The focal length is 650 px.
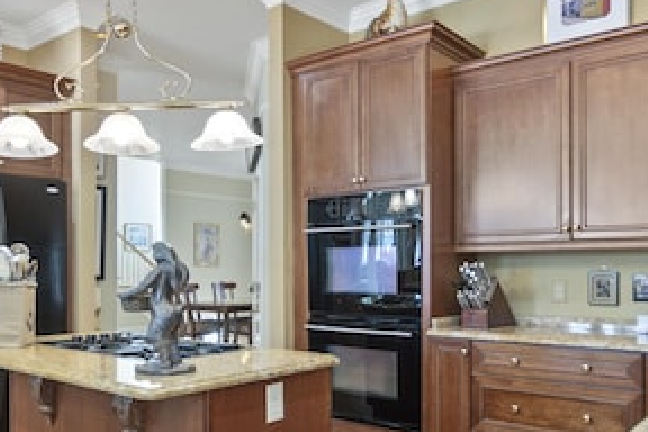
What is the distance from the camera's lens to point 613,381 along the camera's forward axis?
2.94m

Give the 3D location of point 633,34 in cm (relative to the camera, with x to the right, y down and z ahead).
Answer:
(143, -83, 328)

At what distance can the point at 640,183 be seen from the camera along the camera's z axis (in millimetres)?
3240

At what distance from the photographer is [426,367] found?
3.43 m

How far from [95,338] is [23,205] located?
1.60 meters

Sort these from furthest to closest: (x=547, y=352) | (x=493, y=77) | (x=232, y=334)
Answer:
(x=232, y=334) → (x=493, y=77) → (x=547, y=352)

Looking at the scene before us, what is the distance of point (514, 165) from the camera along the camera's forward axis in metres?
3.58

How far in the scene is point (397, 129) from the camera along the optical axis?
3.63 metres

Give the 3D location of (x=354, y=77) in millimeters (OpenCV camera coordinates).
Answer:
(154, -773, 3803)

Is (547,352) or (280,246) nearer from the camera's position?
(547,352)

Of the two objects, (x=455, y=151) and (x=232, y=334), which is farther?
(x=232, y=334)

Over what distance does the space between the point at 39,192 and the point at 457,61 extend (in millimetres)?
2619

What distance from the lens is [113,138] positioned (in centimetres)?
250

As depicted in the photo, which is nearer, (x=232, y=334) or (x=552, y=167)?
(x=552, y=167)

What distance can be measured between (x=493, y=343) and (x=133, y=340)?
5.76ft

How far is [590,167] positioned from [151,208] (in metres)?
6.24

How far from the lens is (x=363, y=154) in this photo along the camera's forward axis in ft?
12.3

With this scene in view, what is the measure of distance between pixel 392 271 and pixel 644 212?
1.22m

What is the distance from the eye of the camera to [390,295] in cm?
357

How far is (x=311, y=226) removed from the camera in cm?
390

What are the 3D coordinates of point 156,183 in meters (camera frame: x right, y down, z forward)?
(-2.26, -0.41, 8.51)

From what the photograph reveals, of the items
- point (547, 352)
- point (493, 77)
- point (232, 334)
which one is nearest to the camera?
point (547, 352)

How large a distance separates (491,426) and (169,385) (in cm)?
204
